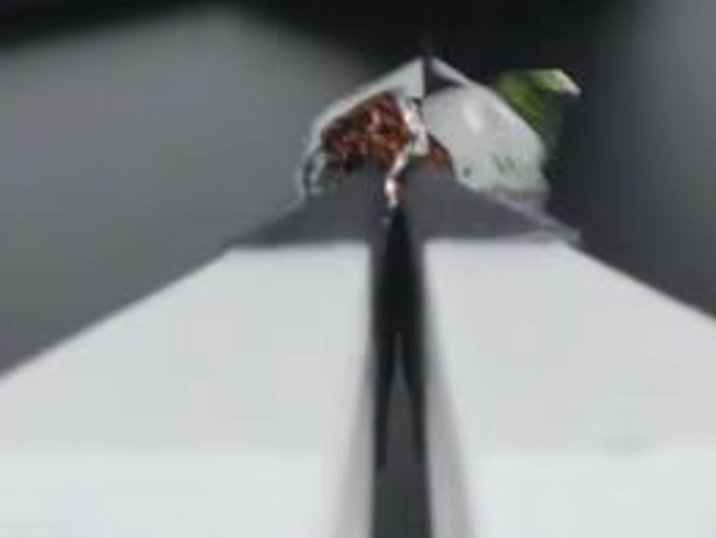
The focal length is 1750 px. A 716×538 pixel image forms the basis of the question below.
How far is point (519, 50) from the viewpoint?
0.563m

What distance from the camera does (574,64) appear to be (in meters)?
0.550

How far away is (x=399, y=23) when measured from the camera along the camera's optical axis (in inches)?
23.35

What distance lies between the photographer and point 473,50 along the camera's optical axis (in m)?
0.570

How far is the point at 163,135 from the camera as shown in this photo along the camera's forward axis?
57.3 cm

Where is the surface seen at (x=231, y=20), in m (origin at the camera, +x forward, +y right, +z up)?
(0.621, -0.045, 0.088)

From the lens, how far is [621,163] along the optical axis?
0.505 m

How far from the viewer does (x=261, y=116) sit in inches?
22.38

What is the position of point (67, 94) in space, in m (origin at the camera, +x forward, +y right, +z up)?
(0.608, -0.101, 0.061)

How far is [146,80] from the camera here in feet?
1.978

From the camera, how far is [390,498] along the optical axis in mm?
425
